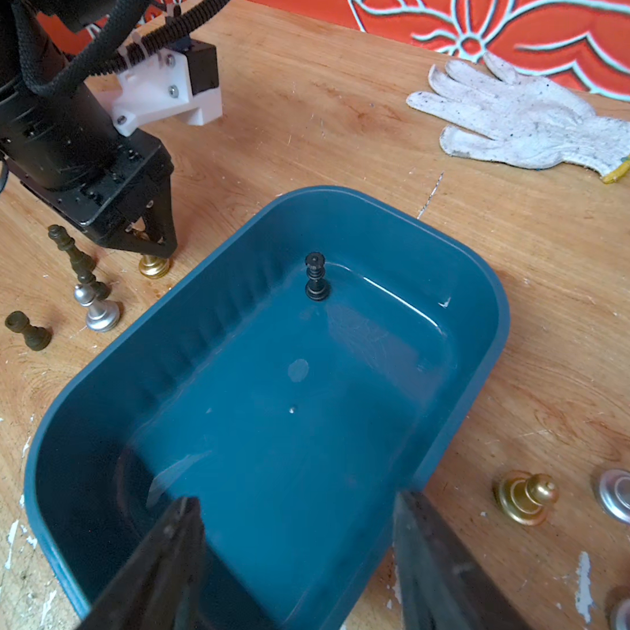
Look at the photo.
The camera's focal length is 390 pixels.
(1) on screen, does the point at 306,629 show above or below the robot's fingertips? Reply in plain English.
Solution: The point at 306,629 appears below the robot's fingertips in the image.
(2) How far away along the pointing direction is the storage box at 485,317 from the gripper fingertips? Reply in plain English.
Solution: About 0.131 meters, forward only.
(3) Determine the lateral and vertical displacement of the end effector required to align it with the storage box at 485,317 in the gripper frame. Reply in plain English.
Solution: Move the gripper 0.106 meters to the right and 0.022 meters down.
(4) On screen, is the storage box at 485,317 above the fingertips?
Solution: Yes.
